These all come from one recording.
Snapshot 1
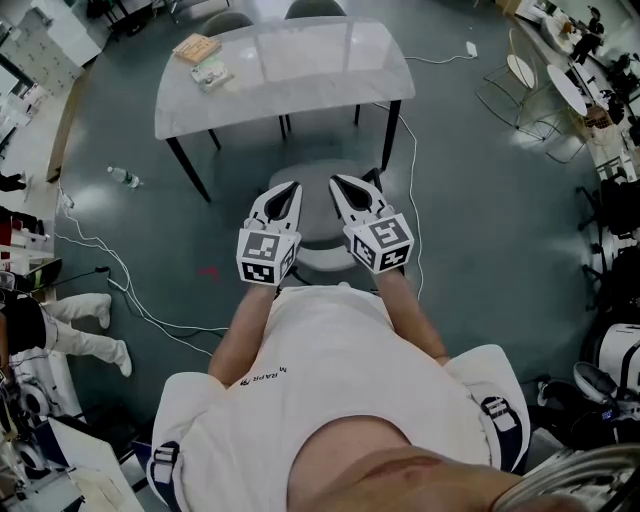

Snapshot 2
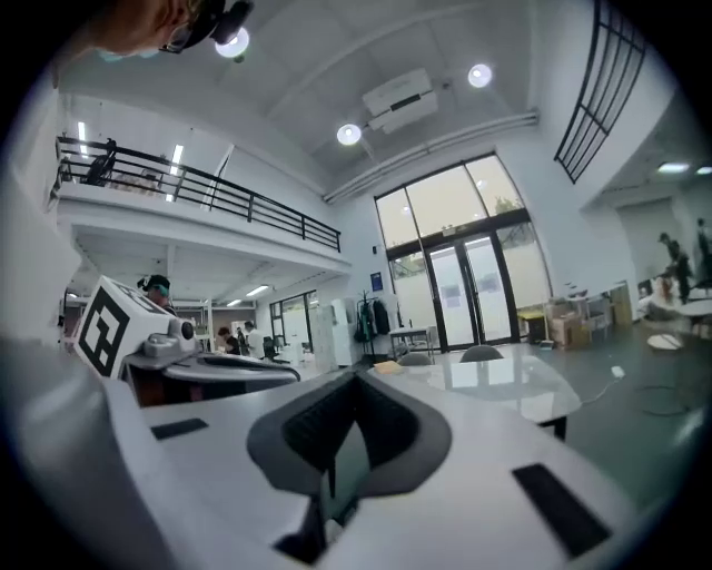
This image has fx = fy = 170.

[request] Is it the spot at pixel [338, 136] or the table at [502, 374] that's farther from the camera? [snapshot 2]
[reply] the spot at pixel [338, 136]
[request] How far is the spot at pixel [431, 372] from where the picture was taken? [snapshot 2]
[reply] 1.01 metres
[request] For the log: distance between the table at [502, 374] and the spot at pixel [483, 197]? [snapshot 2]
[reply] 4.20 metres
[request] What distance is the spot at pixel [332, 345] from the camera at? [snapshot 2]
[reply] 4.25 metres
